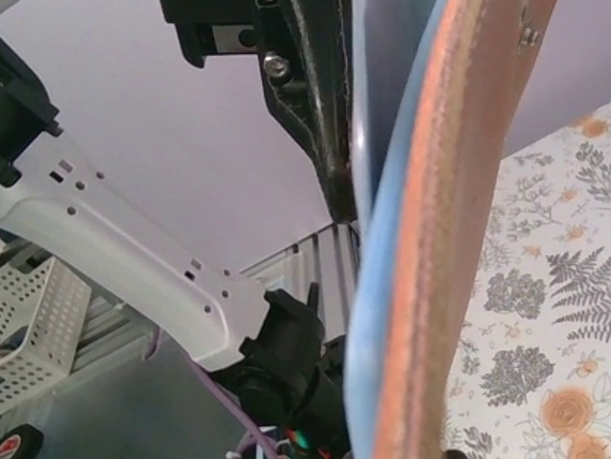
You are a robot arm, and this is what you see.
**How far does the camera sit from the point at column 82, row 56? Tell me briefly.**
Roughly 69.0cm.

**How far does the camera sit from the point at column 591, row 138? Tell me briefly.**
Roughly 65.6cm.

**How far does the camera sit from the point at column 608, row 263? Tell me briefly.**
Roughly 52.4cm.

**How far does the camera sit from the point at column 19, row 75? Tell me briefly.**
Roughly 42.4cm.

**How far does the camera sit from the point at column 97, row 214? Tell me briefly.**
Roughly 42.7cm.

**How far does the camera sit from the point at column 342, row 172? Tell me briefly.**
Roughly 11.2cm.

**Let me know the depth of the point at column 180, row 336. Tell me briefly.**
Looks like 46.7cm.

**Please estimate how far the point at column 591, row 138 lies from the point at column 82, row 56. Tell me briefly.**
That's roughly 54.2cm.

